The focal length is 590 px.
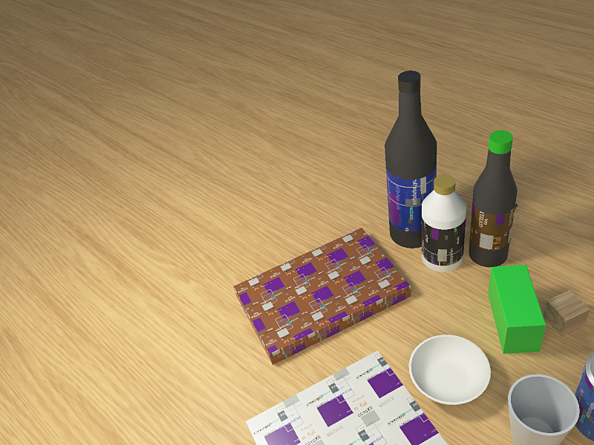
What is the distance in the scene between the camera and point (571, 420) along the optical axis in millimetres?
674

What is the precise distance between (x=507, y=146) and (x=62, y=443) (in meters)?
0.728

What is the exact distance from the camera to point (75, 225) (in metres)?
1.151

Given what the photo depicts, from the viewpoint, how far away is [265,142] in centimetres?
125.1

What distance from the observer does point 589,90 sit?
47.69 inches

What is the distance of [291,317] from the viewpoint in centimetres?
88.3

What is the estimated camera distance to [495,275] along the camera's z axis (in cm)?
83.6

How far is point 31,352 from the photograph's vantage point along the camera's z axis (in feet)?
3.099

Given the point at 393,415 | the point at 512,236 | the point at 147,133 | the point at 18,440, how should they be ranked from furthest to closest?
the point at 147,133 → the point at 512,236 → the point at 18,440 → the point at 393,415

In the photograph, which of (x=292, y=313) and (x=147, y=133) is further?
(x=147, y=133)

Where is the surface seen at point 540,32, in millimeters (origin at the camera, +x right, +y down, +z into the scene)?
(573, -449, 1400)

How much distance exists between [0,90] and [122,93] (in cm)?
37.8

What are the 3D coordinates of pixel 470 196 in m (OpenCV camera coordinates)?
(0.306, -0.046, 1.047)

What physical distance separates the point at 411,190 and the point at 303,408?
352mm

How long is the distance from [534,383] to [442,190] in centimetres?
28.2

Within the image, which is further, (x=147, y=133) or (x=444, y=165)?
(x=147, y=133)

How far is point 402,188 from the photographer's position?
2.930 feet
